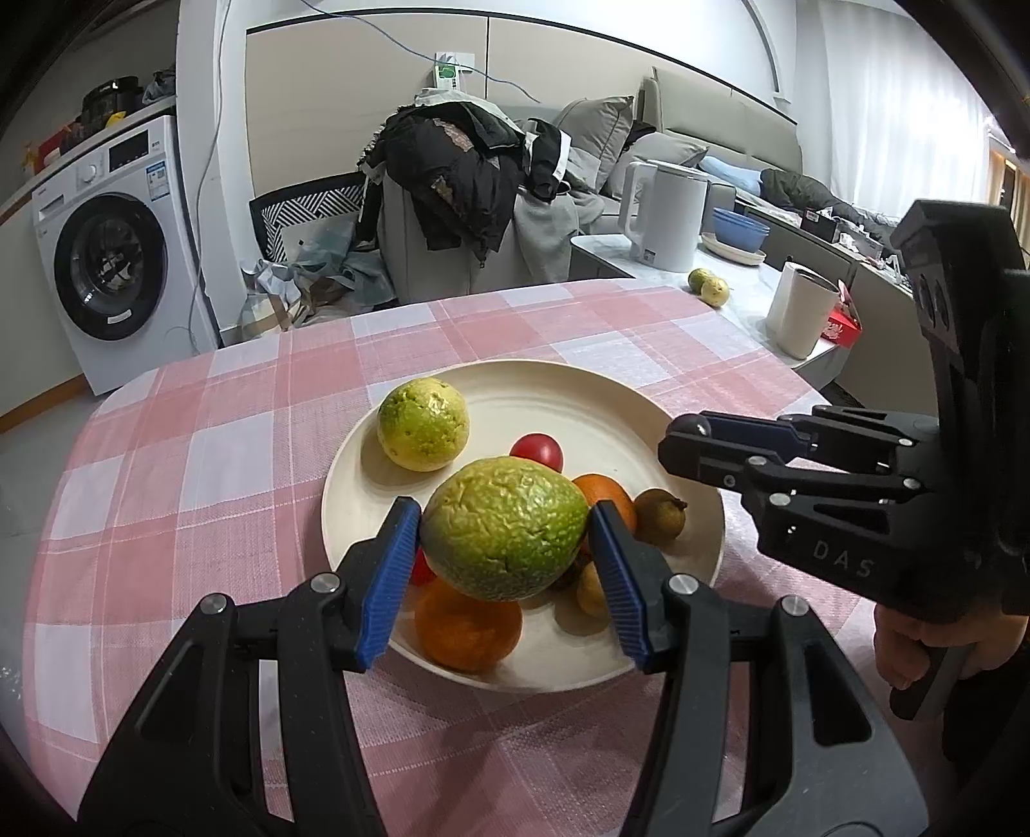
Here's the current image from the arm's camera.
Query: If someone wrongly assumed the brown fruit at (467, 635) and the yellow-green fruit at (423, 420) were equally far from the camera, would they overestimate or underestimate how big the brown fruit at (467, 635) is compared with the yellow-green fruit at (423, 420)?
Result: Overestimate.
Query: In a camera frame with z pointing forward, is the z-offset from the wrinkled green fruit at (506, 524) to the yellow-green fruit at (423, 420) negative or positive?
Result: Positive.
